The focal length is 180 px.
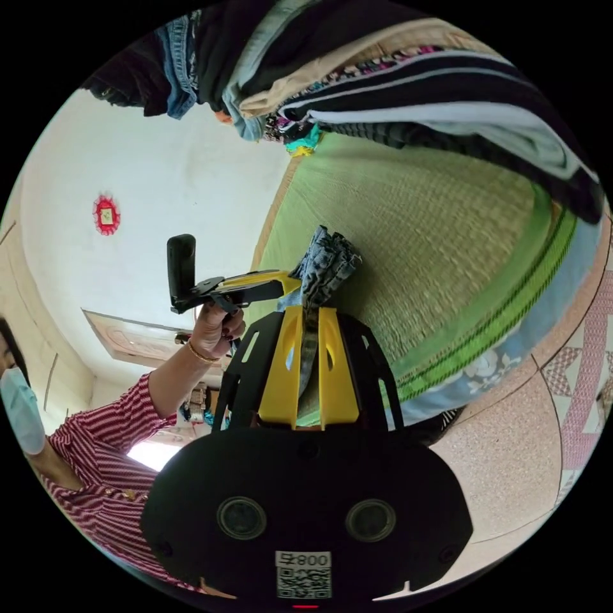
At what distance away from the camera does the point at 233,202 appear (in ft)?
3.282

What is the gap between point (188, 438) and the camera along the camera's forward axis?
2.509m

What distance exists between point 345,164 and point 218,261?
1.245 meters

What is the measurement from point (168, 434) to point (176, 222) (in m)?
3.757

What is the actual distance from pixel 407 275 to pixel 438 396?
0.463ft

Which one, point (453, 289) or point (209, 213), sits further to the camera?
point (209, 213)

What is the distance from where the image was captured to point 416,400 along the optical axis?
0.551 feet

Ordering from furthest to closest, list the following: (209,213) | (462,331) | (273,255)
1. (209,213)
2. (273,255)
3. (462,331)

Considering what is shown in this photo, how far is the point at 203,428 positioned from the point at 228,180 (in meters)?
4.089

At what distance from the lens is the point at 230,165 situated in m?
0.823

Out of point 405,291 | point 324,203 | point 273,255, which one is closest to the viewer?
point 405,291

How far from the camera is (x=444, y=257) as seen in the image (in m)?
0.138

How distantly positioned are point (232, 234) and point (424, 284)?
131.3cm

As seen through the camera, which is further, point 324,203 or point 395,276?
point 324,203

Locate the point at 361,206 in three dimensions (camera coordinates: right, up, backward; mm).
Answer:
(88, 179, -271)

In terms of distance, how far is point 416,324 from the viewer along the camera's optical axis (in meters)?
0.161

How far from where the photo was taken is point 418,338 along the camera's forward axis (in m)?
0.156

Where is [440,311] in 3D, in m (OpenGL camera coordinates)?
(0.120, 0.000, -0.139)

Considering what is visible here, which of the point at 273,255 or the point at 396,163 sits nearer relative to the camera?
the point at 396,163

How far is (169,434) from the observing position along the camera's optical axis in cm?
234.7

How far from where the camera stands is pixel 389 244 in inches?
8.23

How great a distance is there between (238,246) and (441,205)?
1.338 m

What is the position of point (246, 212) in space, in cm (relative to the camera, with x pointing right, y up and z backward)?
(-43.0, 66.8, -107.6)
